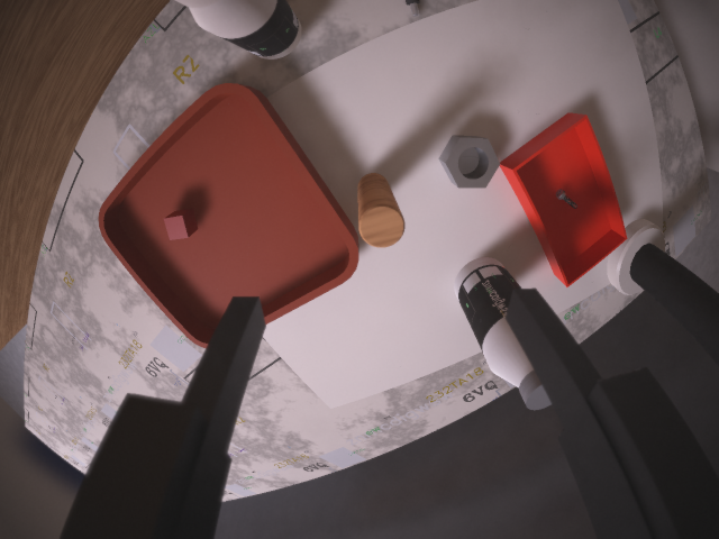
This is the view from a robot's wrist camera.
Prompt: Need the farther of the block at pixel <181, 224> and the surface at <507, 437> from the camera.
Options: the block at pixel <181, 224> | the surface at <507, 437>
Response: the surface at <507, 437>

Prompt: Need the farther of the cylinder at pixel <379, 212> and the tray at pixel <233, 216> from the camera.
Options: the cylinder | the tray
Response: the tray

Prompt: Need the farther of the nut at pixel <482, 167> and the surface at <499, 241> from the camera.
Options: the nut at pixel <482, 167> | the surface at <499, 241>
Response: the surface at <499, 241>

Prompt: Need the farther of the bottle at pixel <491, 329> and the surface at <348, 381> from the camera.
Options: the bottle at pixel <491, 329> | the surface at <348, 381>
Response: the surface at <348, 381>

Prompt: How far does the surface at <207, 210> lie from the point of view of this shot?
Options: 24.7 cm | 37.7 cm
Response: 24.7 cm

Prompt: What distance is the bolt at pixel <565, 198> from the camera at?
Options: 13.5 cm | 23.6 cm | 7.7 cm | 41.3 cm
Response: 23.6 cm

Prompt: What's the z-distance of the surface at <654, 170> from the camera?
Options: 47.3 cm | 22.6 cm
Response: 22.6 cm

